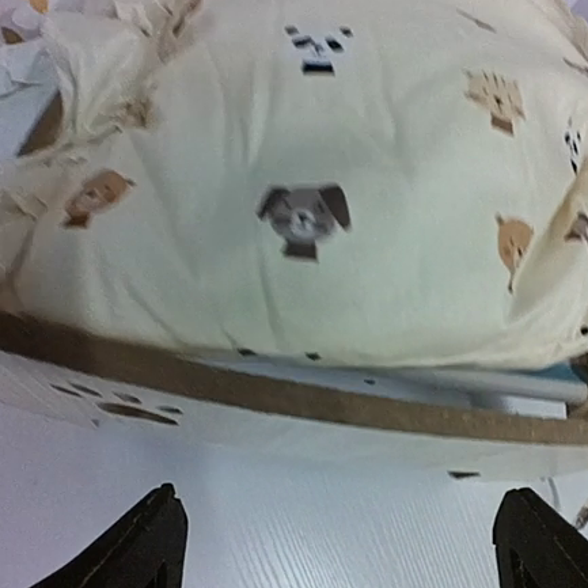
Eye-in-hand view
Tell me how much farther the gripper must advance to line up with the footboard seen at x=292, y=403.
~5.7 centimeters
How much should the claw move across and up or down to aim at the quilt seen at x=333, y=167?
left by 0.4 centimeters, up by 5.7 centimeters
State the lateral offset of the footboard seen at x=292, y=403 with respect to the gripper tips.
left by 1.8 centimeters
How much farther forward along the tool axis is the quilt seen at x=333, y=167 than the fingertips?
~9.4 centimeters
